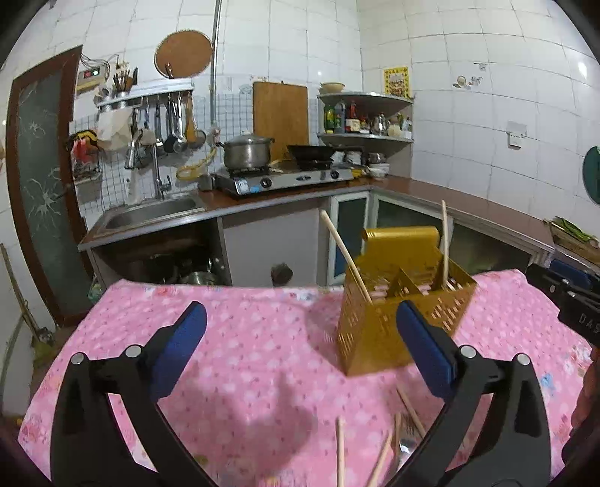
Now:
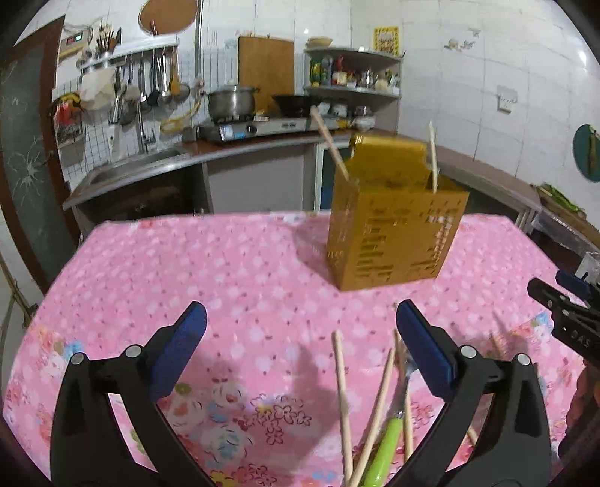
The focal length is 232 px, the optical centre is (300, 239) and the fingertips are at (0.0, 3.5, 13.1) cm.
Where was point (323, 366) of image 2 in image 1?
[326, 448]
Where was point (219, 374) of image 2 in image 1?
[233, 450]
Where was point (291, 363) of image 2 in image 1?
[297, 444]
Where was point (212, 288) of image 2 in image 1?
[226, 371]
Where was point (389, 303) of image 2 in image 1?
[392, 388]
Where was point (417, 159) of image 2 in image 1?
[428, 245]
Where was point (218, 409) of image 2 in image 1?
[231, 479]
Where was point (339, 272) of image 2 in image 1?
[346, 361]
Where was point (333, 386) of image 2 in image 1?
[333, 465]
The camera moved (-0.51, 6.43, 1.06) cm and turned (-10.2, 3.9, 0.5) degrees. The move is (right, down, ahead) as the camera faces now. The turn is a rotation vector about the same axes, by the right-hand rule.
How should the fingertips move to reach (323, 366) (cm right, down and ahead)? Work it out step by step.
In image 1: (326, 448)
Lens distortion: too large to triangulate
Depth ≈ 18.7 cm
Right of the camera ≈ 2.1 cm
Down from the camera ≈ 11.5 cm
From the fingertips = (right, down, depth) - fingertips = (2.1, 11.5, 18.7) - (0.0, 3.5, 13.1) = (2.1, 8.0, 5.6) cm
Would the fingertips close on that exact spot? no
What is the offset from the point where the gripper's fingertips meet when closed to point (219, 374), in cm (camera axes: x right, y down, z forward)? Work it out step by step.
In image 1: (233, 450)
Lens distortion: too large to triangulate
Depth ≈ 17.3 cm
Right of the camera ≈ -7.2 cm
Down from the camera ≈ 12.1 cm
From the fingertips = (right, down, depth) - fingertips = (-7.2, 12.1, 17.3) - (0.0, 3.5, 13.1) = (-7.2, 8.6, 4.2) cm
Would the fingertips close on that exact spot? no
